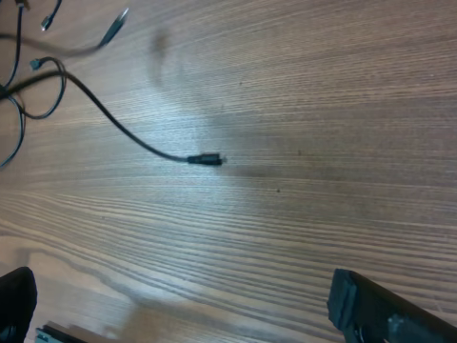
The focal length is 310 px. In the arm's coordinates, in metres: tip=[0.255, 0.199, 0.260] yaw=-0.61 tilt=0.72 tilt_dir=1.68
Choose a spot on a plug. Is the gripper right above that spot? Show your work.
Plug: pixel (207, 158)
Where the gripper would land: (315, 225)
Offset right in the image ≈ -0.130 m
Offset up in the image ≈ 0.079 m
Image right, in the arm's axes = (cos(yaw), sin(yaw)) = (cos(-0.61), sin(-0.61)) = (0.820, -0.573)
Image up, in the arm's axes = (-sin(yaw), cos(yaw)) = (0.573, 0.820)
Move = offset right · image right + offset up · image up = -0.130 · (0.820, -0.573) + 0.079 · (0.573, 0.820) = (-0.061, 0.139) m
Target = tip + move = (0.255, 0.199) + (-0.061, 0.139) = (0.194, 0.338) m
Length of the move = √((-0.061)² + 0.139²) = 0.152 m
Lined up (within 0.02 m)? 0.152 ≥ 0.02, so no
